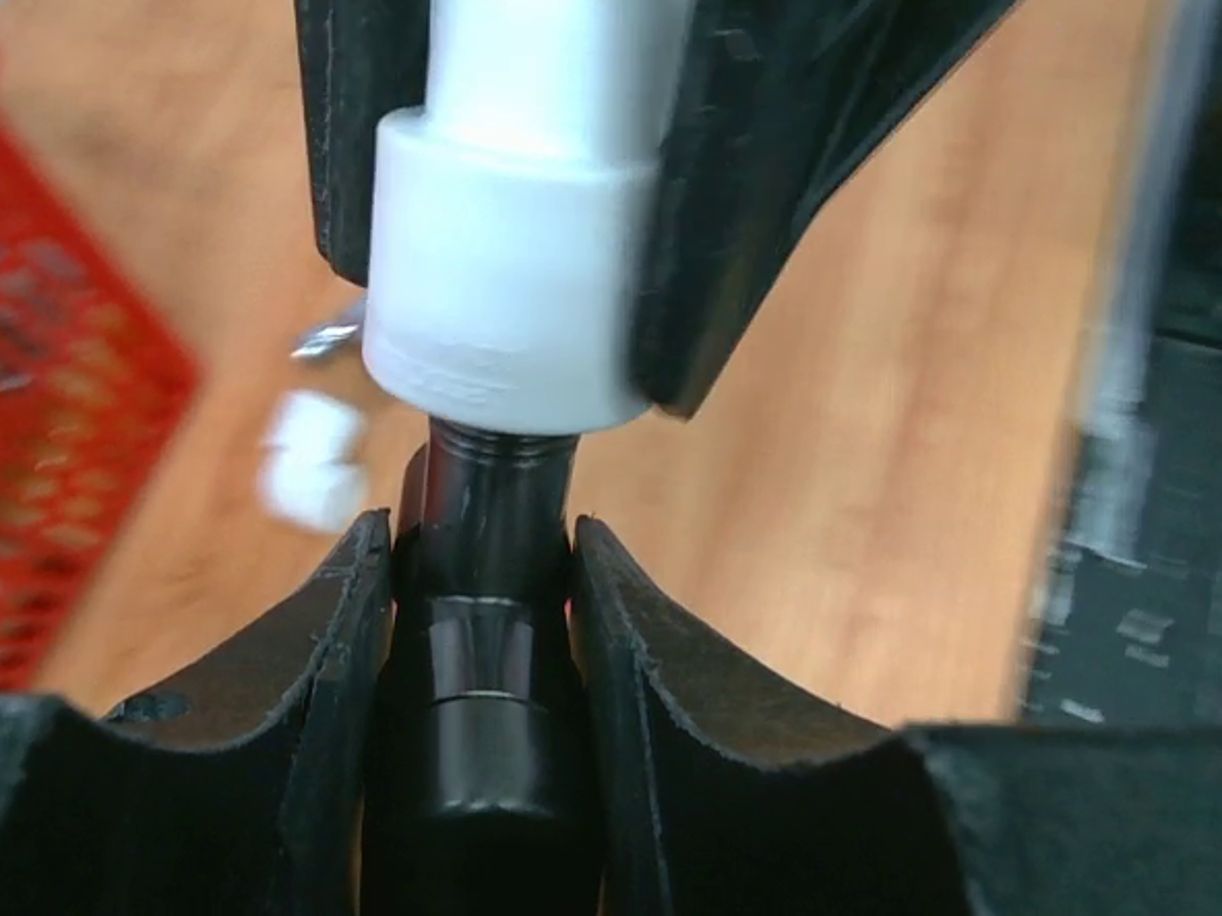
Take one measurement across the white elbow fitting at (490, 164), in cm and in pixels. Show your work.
Actual span ~ 2.8 cm
Edge pixels: (376, 151), (653, 185)
Span in pixels = sqrt((653 - 376)**2 + (185 - 151)**2) = 279 px
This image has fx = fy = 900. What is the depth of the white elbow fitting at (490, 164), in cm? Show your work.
Depth = focal length * actual span / span in pixels = 900 * 2.8 / 279 = 9.0 cm
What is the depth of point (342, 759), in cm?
9.4
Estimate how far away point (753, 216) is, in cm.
7.9
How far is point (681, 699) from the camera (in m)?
0.08
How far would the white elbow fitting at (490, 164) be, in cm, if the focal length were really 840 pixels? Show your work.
Depth = focal length * actual span / span in pixels = 840 * 2.8 / 279 = 8.4 cm
